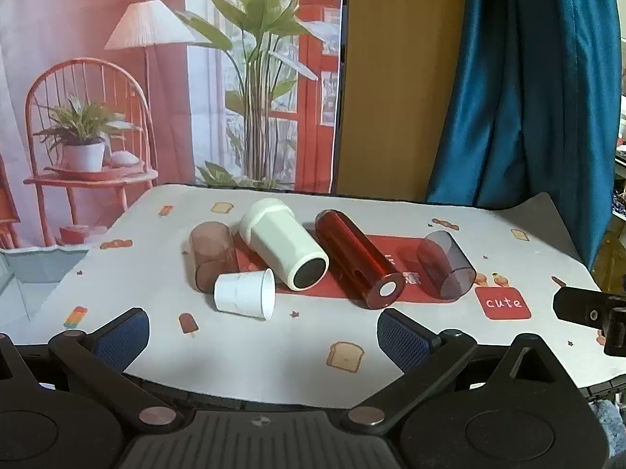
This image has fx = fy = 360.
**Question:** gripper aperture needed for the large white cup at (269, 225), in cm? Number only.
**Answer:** 7.4

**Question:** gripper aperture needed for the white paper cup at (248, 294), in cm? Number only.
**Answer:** 7.8

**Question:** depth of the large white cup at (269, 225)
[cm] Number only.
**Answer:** 52.3

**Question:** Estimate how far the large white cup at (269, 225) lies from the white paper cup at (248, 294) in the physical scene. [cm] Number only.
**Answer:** 12.4

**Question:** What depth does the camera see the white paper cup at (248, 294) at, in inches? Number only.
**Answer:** 17.3

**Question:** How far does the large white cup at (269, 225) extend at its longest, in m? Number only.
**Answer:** 0.153

